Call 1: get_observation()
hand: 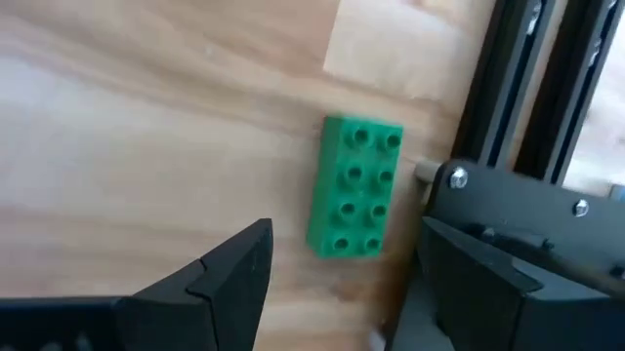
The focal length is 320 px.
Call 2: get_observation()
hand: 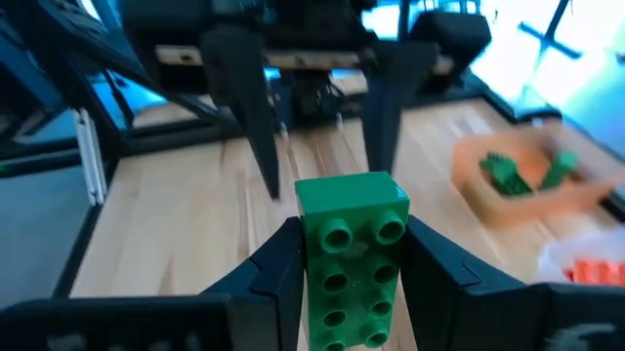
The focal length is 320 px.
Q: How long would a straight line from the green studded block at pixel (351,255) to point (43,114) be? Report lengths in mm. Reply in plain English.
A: Roughly 3133 mm.
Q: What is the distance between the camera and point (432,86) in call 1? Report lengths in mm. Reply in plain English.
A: Roughly 168 mm from the viewpoint.
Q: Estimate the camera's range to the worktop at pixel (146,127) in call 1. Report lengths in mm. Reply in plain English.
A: 124 mm, roughly.
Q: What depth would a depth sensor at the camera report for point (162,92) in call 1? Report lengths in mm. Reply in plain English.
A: Approximately 124 mm.
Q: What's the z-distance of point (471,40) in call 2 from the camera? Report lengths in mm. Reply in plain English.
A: Maybe 178 mm.
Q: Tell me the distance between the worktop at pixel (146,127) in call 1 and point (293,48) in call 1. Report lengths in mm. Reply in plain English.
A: About 69 mm apart.
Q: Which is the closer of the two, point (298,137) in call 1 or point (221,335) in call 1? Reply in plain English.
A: The closer one is point (221,335) in call 1.
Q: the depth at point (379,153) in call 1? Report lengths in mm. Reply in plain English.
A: 145 mm, roughly.
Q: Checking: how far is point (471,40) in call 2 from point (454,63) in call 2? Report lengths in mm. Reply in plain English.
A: The distance is about 15 mm.
